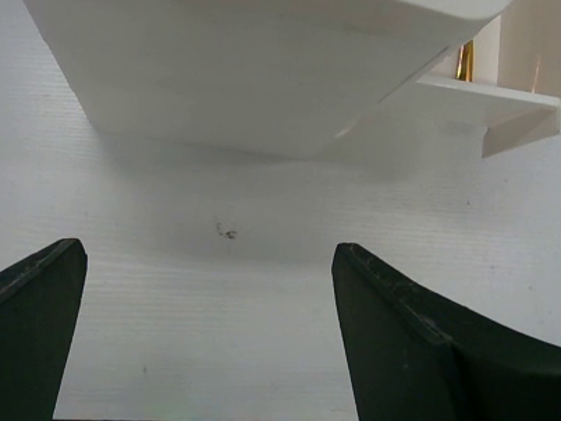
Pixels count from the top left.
From the viewpoint of this photo, the white box at pixel (248,28) is 0.211 m away.
The distance from the camera to the surface at (512,363) is 0.070 m.
The estimated depth of the surface at (397,283) from the camera is 0.113 m.
From the viewpoint of this photo, the surface at (368,64) is 0.236 m away.
The camera depth at the surface at (190,113) is 0.331 m.
The depth of the surface at (237,308) is 0.406 m.
